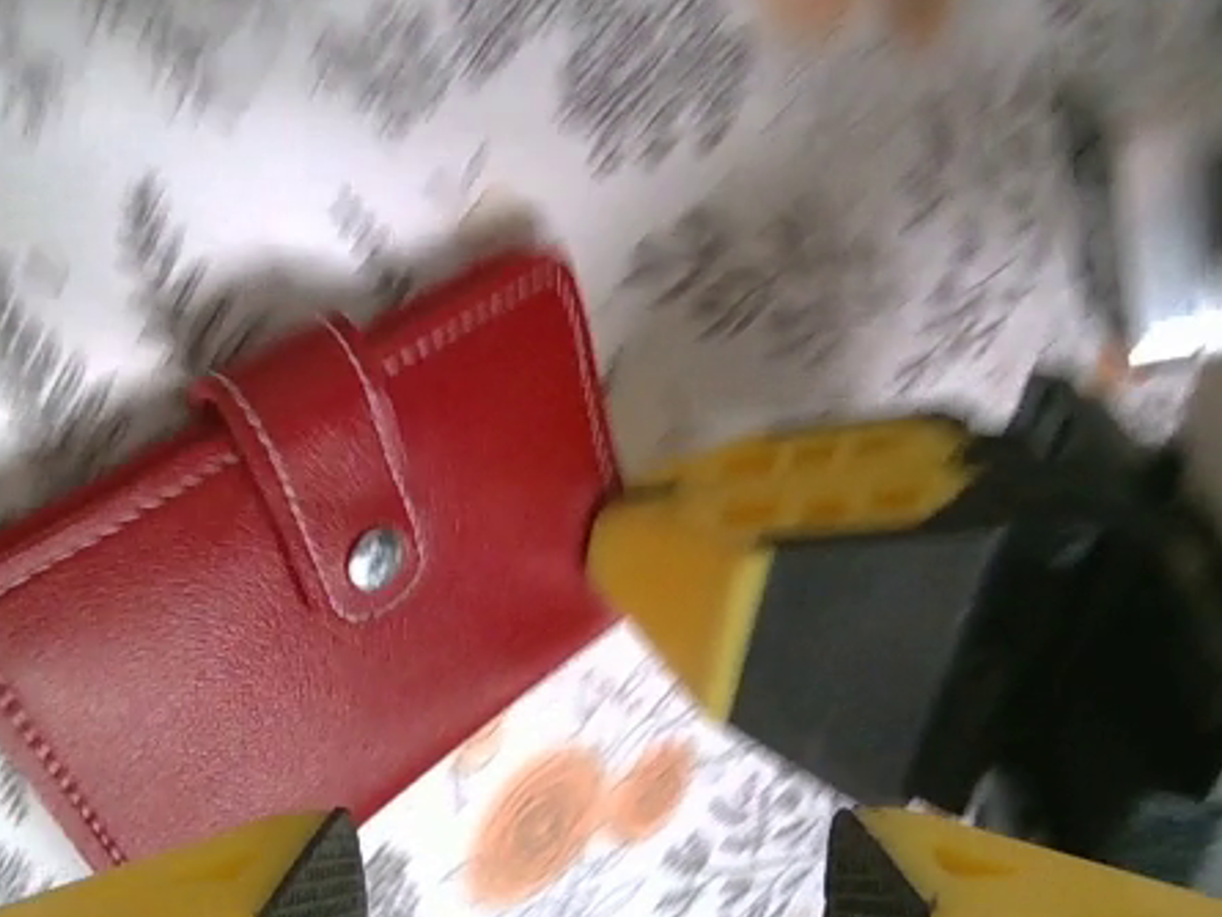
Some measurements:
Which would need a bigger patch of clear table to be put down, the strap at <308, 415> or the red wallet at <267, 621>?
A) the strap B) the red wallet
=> B)
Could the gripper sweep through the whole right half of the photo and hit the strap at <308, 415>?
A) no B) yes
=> A)
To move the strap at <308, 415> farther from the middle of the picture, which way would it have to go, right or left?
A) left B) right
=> A)
